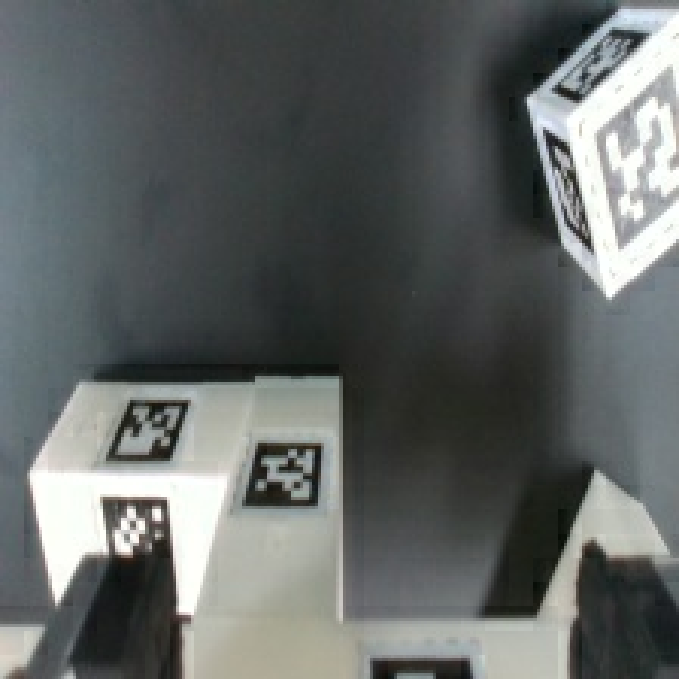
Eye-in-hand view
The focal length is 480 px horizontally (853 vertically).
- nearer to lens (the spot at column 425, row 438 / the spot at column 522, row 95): The spot at column 522, row 95.
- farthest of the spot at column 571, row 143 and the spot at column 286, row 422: The spot at column 286, row 422.
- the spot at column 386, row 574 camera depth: 184 mm.
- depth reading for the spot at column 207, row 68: 148 mm.
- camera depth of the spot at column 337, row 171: 153 mm.
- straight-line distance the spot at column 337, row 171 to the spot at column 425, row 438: 62 mm.
